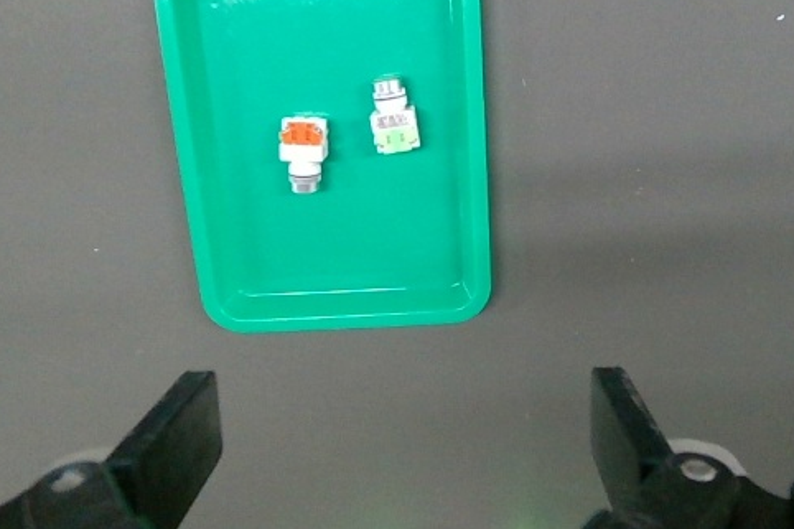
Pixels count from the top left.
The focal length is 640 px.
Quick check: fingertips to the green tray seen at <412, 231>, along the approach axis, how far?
425 millimeters

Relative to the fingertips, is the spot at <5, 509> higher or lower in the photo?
lower

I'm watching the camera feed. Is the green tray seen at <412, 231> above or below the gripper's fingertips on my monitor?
above

